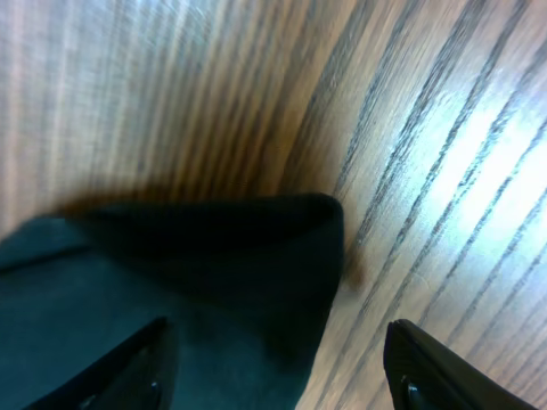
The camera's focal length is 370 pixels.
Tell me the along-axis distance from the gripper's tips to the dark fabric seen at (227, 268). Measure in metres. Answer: 0.008 metres
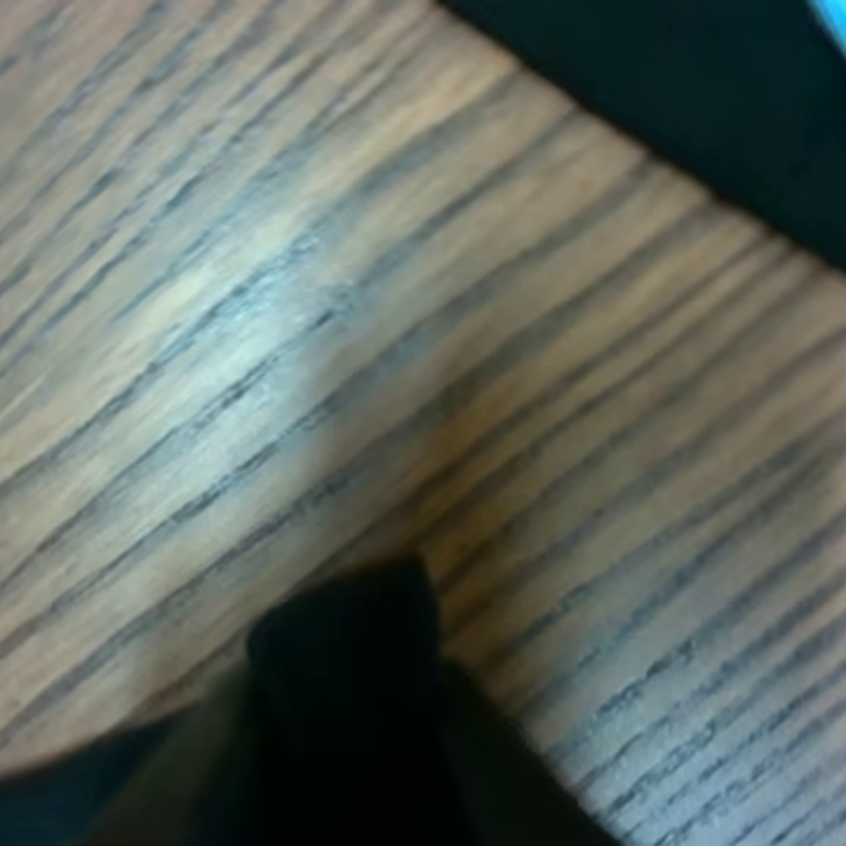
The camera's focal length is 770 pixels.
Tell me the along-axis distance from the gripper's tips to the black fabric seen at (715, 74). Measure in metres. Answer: 0.026 metres
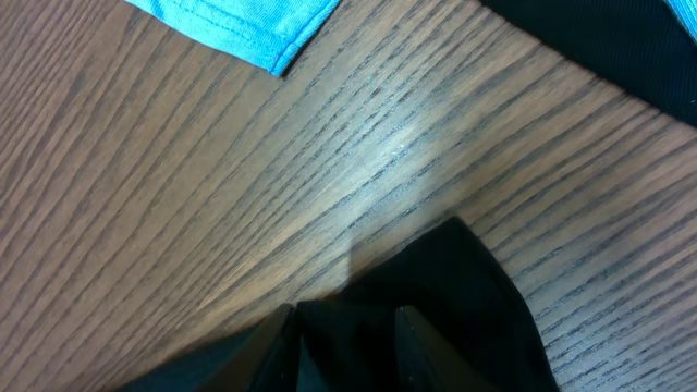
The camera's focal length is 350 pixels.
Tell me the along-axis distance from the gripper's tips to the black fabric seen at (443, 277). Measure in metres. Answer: 0.031 metres
